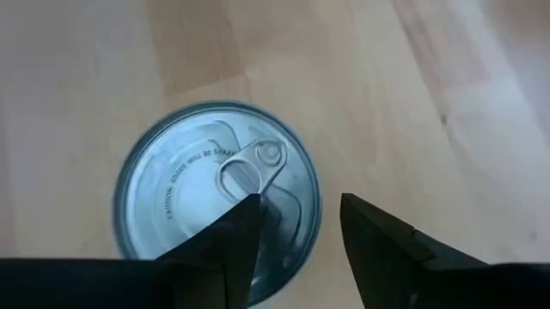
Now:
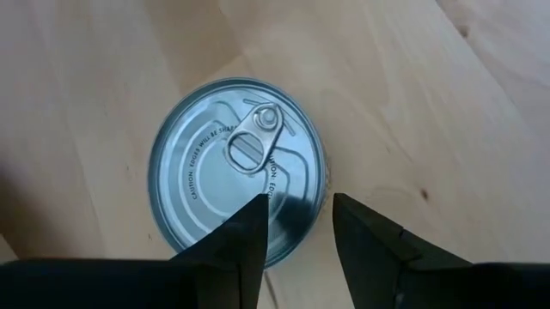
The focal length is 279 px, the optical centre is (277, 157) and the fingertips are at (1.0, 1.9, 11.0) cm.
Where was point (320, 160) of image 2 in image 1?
[315, 208]
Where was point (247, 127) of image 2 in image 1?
[246, 156]
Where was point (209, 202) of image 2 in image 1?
[185, 224]
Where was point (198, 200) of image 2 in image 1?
[173, 220]
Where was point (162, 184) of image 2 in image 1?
[131, 196]
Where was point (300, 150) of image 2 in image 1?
[296, 193]
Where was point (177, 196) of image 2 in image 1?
[147, 213]
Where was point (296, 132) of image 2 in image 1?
[296, 174]
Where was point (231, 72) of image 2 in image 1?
[227, 89]
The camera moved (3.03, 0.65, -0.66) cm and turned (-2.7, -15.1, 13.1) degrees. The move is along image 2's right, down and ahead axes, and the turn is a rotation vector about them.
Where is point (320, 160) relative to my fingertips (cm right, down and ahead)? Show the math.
Same point in image 1: (315, 208)
Lens distortion: small
Without the rotation = (315, 208) rotated by (2.7, 15.1, -13.1) degrees = (404, 179)
Disparity in x = 404 - 320 = 84 px
Pixels from centre = 404 - 277 = 127 px
Depth = (focal length × move right - pixels from centre × move ahead) / disparity = (279 × 3.03 - 127 × (-0.66)) / 84 = (845.37 - (-83.82)) / 84 = 929.19 / 84 = 11.1 cm
Right of the camera = (x - centre x) × depth / focal length = (320 - 277) × 11.1 / 279 = 1.7 cm
Down from the camera = (y - centre y) × depth / focal length = (160 - 157) × 11.1 / 279 = 0.1 cm
Offset = (right, down, depth) - fingertips = (1.7, 0.1, 11.1) - (1.0, 1.9, 11.0) = (0.7, -1.8, 0.1) cm
Between the fingers? maybe
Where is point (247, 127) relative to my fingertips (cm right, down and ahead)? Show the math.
Same point in image 1: (246, 156)
Lens distortion: small
Without the rotation = (246, 156) rotated by (2.7, 15.1, -13.1) degrees = (318, 141)
Disparity in x = 318 - 247 = 71 px
Pixels from centre = 318 - 277 = 41 px
Depth = (focal length × move right - pixels from centre × move ahead) / disparity = (279 × 3.03 - 41 × (-0.66)) / 71 = (845.37 - (-27.06)) / 71 = 872.43 / 71 = 12.3 cm
Right of the camera = (x - centre x) × depth / focal length = (247 - 277) × 12.3 / 279 = -1.3 cm
Down from the camera = (y - centre y) × depth / focal length = (127 - 157) × 12.3 / 279 = -1.3 cm
Offset = (right, down, depth) - fingertips = (-1.3, -1.3, 12.3) - (1.0, 1.9, 11.0) = (-2.3, -3.2, 1.3) cm
Between the fingers? no
